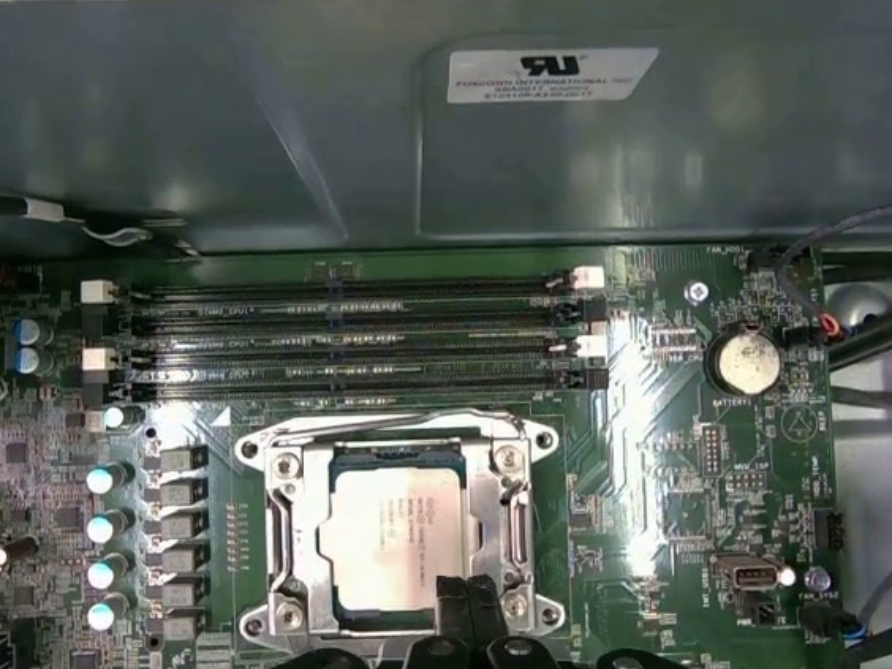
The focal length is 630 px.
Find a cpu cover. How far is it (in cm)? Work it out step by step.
Location: (400, 432)
Edge pixels: (267, 537), (531, 528)
Apparent size = √((531 − 267)² + (537 − 528)²) = 264 px
Actual size ≈ 8.2 cm
Distance from the camera = focal length × actual size / apparent size = 630 × 8.2 / 264 = 19.6 cm
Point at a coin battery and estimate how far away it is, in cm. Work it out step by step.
Location: (747, 356)
Edge pixels: (704, 360), (782, 360)
Apparent size = 782 − 704 = 78 px
Actual size ≈ 2.4 cm
Distance from the camera = focal length × actual size / apparent size = 630 × 2.4 / 78 = 19.4 cm
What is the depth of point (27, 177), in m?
0.14
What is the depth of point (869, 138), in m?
0.12
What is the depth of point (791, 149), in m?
0.13
